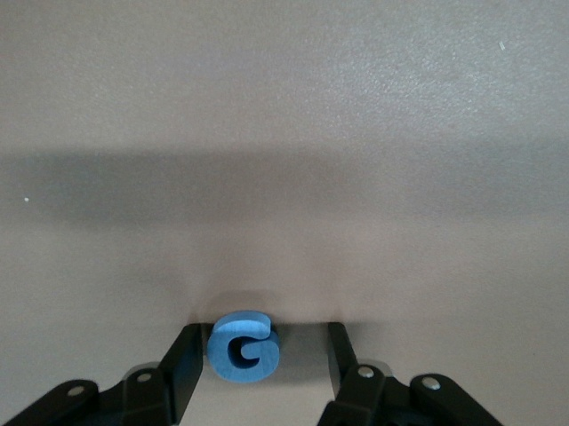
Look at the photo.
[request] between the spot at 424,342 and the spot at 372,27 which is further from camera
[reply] the spot at 424,342
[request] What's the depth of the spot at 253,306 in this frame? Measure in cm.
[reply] 15.1 cm
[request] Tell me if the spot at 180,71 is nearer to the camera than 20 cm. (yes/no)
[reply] yes
